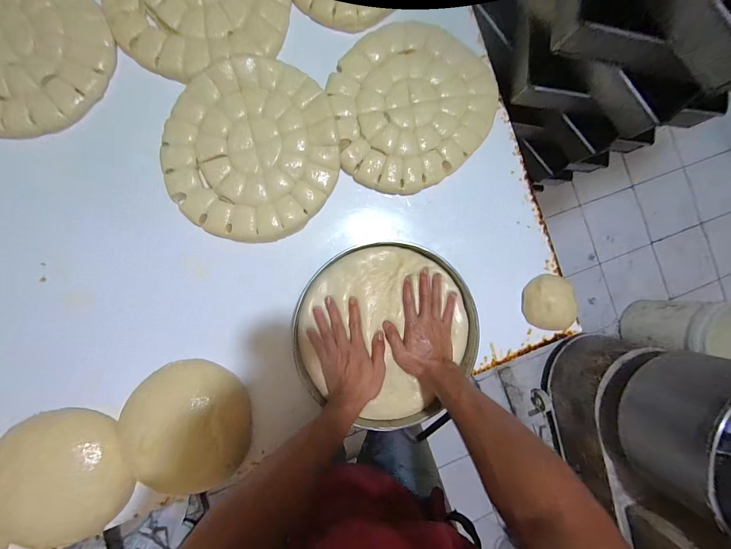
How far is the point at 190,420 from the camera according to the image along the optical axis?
485mm

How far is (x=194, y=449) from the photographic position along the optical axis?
0.489 meters

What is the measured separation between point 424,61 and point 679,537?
1508mm

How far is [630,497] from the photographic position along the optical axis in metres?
1.102

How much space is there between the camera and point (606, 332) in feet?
4.835

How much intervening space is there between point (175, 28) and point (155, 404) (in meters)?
0.618

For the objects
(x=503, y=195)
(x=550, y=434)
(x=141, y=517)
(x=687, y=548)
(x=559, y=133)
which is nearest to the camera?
(x=503, y=195)

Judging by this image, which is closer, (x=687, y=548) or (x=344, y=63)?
(x=344, y=63)

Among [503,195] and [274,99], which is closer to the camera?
[274,99]

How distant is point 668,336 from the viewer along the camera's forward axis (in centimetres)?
127.3

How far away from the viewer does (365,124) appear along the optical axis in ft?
1.805

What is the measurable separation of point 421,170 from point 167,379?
563mm

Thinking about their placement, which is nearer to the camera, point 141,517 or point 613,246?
point 141,517

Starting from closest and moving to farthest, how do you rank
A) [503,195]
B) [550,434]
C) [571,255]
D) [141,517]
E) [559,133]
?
1. [503,195]
2. [559,133]
3. [141,517]
4. [550,434]
5. [571,255]

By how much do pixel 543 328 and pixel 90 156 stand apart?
2.886 ft

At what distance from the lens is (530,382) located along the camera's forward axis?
1436 millimetres

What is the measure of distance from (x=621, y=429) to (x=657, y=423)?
185 millimetres

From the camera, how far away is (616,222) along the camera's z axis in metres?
1.500

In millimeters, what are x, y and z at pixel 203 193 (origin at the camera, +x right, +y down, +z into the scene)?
(-276, -138, 524)

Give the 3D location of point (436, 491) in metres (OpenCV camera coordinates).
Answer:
(0.110, 0.335, 0.475)

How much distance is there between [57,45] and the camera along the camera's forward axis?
482 millimetres

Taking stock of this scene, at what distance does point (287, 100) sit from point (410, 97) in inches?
8.58

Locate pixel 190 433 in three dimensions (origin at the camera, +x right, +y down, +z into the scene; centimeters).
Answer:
(-27.5, 25.1, 48.5)
